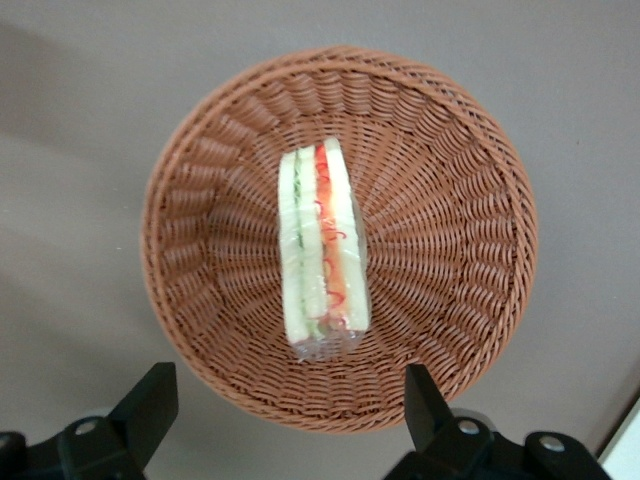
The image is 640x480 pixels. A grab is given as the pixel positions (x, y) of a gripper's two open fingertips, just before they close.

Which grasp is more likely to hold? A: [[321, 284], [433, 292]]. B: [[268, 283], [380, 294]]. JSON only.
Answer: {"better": "B", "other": "finger_hits_object"}

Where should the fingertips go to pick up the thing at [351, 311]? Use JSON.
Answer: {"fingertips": [[257, 281], [389, 255]]}

